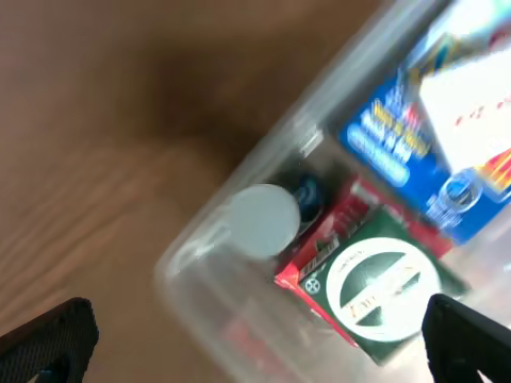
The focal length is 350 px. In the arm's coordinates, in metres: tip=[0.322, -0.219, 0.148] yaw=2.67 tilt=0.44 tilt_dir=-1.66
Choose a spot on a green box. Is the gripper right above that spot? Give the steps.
Green box: at (381, 287)
Going straight down, the gripper lands at: (269, 266)
Offset right in the picture ~ 0.054 m
Offset up in the picture ~ -0.021 m
Picture right, in the arm's axes = (cos(yaw), sin(yaw)) = (cos(2.67), sin(2.67)) = (-0.891, 0.454)
Picture up, in the arm's axes = (-sin(yaw), cos(yaw)) = (-0.454, -0.891)
Move = offset right * picture right + offset up * picture up = 0.054 * (-0.891, 0.454) + (-0.021) * (-0.454, -0.891) = (-0.039, 0.043) m
New position = tip + move = (0.322, -0.219) + (-0.039, 0.043) = (0.283, -0.176) m
Distance to move = sqrt((-0.039)**2 + 0.043**2) = 0.058 m
Lined up (within 0.02 m)? 0.058 >= 0.02, so no
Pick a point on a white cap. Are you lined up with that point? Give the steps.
White cap: at (263, 219)
Going straight down, the gripper lands at: (269, 266)
Offset right in the picture ~ -0.003 m
Offset up in the picture ~ 0.020 m
Picture right, in the arm's axes = (cos(yaw), sin(yaw)) = (cos(2.67), sin(2.67)) = (-0.891, 0.454)
Picture up, in the arm's axes = (-sin(yaw), cos(yaw)) = (-0.454, -0.891)
Move = offset right * picture right + offset up * picture up = -0.003 * (-0.891, 0.454) + 0.020 * (-0.454, -0.891) = (-0.006, -0.019) m
New position = tip + move = (0.322, -0.219) + (-0.006, -0.019) = (0.316, -0.238) m
Distance to move = sqrt((-0.006)**2 + (-0.019)**2) = 0.01992 m
Lined up (within 0.02 m)? 0.01992 < 0.02, so yes
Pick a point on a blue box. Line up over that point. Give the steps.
Blue box: at (418, 170)
Going straight down, the gripper lands at: (269, 266)
Offset right in the picture ~ 0.080 m
Offset up in the picture ~ 0.042 m
Picture right, in the arm's axes = (cos(yaw), sin(yaw)) = (cos(2.67), sin(2.67)) = (-0.891, 0.454)
Picture up, in the arm's axes = (-sin(yaw), cos(yaw)) = (-0.454, -0.891)
Move = offset right * picture right + offset up * picture up = 0.080 * (-0.891, 0.454) + 0.042 * (-0.454, -0.891) = (-0.090, -0.001) m
New position = tip + move = (0.322, -0.219) + (-0.090, -0.001) = (0.232, -0.220) m
Distance to move = sqrt((-0.090)**2 + (-0.001)**2) = 0.090 m
Lined up already (within 0.02 m)? 0.090 >= 0.02, so no
